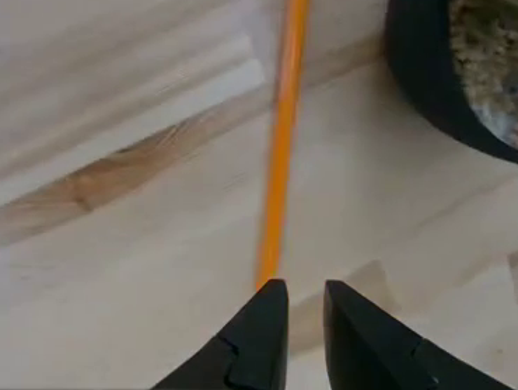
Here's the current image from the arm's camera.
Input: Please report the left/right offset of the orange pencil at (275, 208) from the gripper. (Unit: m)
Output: left 0.008
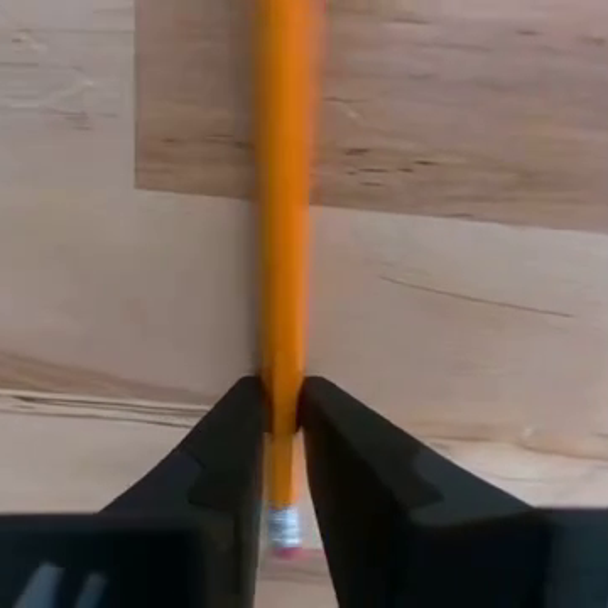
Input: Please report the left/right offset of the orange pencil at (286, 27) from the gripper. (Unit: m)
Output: left 0.004
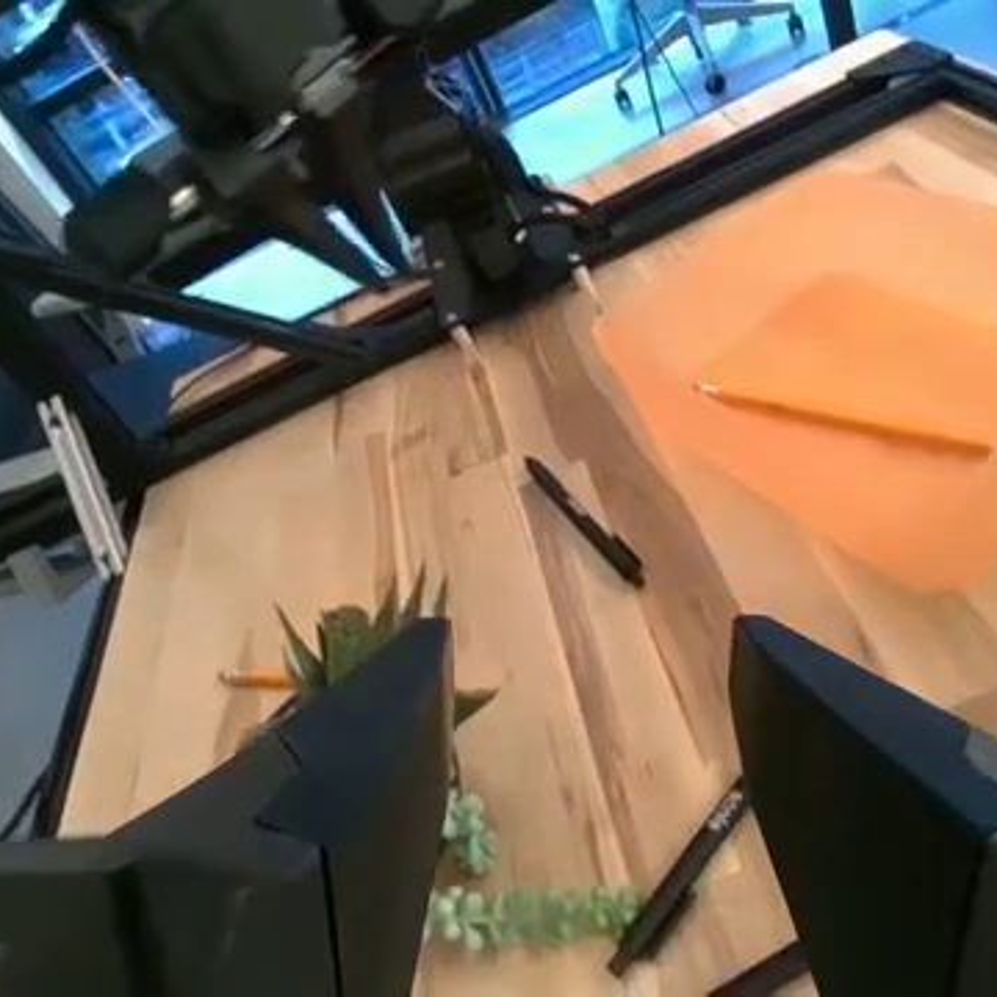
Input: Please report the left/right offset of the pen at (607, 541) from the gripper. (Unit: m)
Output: right 0.036
